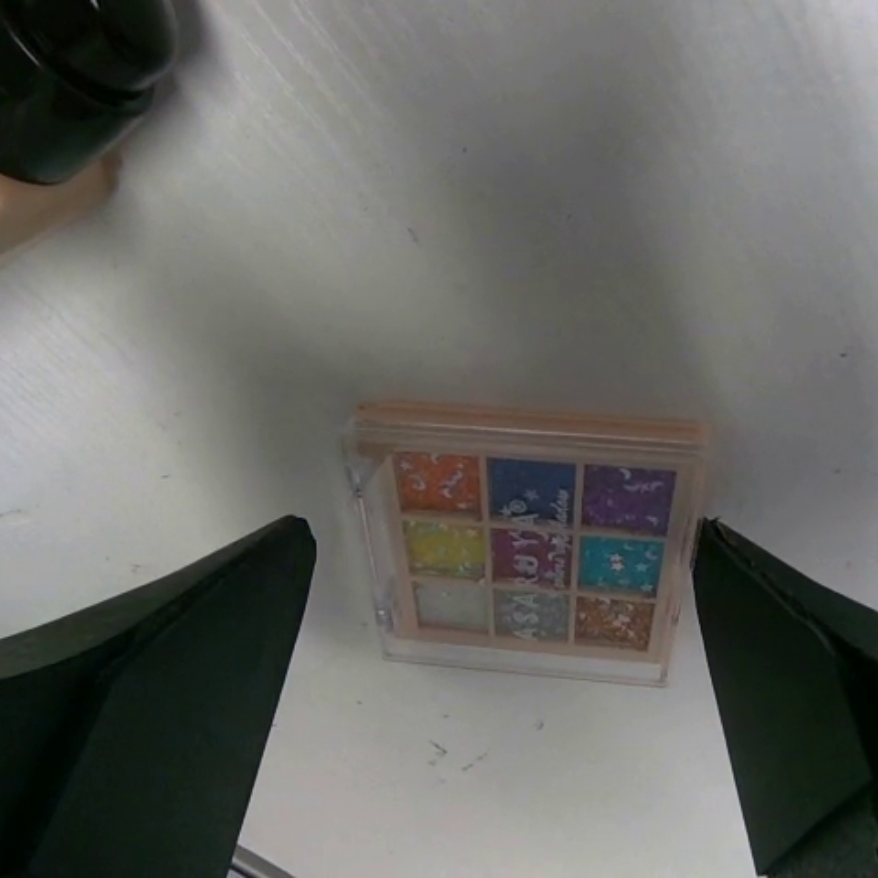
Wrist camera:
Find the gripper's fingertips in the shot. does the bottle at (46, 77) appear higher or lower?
Higher
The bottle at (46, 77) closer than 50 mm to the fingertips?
No
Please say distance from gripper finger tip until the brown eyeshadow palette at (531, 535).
0.9 cm
